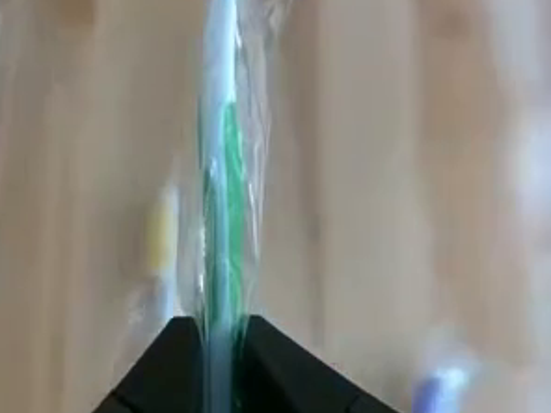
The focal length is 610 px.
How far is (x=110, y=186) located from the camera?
0.658 ft

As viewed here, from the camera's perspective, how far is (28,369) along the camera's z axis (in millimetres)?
173

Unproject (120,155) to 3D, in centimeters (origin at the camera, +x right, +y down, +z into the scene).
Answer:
(-5.4, -1.8, 20.5)

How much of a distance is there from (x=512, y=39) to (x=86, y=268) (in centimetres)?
21.5

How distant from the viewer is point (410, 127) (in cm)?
25.7

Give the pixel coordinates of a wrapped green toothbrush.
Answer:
(222, 159)

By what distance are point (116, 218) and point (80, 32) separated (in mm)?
70

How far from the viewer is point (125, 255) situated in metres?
0.196

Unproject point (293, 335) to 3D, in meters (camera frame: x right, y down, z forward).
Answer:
(0.006, 0.045, 0.211)

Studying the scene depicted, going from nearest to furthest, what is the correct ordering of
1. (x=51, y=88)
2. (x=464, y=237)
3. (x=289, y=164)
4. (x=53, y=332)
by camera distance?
(x=53, y=332)
(x=51, y=88)
(x=289, y=164)
(x=464, y=237)

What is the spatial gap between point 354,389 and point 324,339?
13.9cm

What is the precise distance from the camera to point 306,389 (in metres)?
0.077

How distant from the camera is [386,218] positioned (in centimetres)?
24.0

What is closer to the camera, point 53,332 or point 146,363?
point 146,363

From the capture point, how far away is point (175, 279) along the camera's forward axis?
199 millimetres

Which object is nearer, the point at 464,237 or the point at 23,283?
the point at 23,283

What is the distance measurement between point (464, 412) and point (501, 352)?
2.9 centimetres

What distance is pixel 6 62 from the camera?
199 mm
